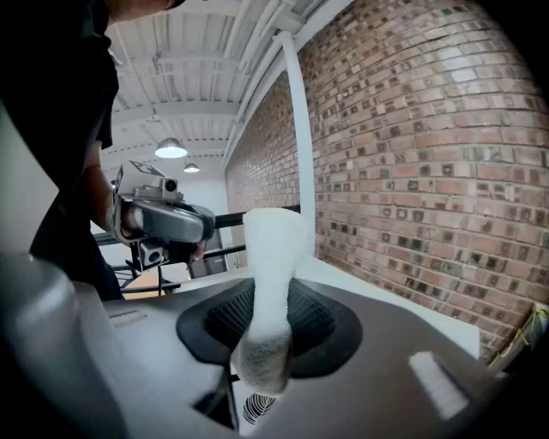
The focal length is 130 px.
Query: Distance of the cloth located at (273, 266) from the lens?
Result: 10.6 cm.
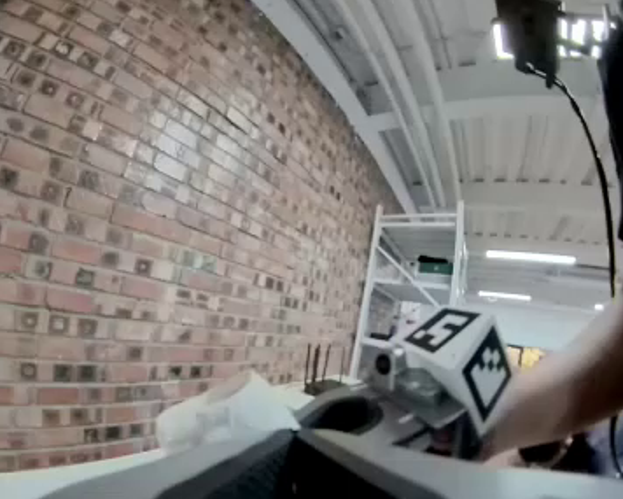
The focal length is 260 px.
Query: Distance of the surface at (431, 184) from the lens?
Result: 269.1 cm.
